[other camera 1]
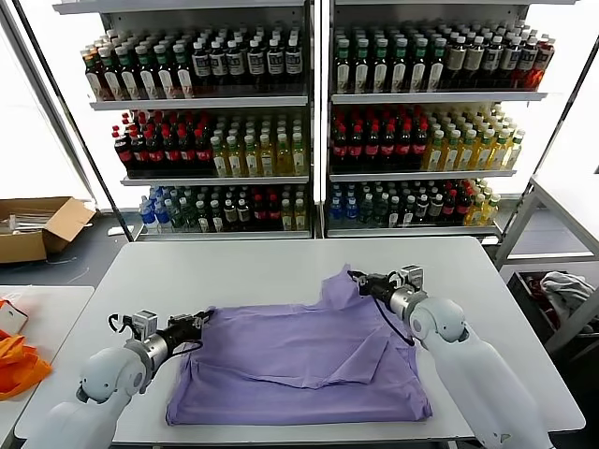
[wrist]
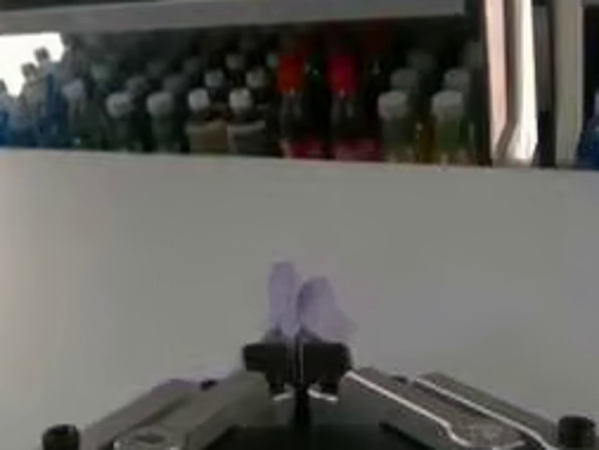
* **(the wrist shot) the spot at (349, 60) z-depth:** 1.01 metres
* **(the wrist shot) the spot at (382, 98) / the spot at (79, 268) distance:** 0.66 metres
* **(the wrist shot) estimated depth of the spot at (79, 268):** 0.38 metres
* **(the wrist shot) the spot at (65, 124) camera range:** 1.23 metres
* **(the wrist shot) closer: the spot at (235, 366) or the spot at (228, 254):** the spot at (235, 366)
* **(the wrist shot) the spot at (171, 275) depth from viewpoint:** 0.36 metres
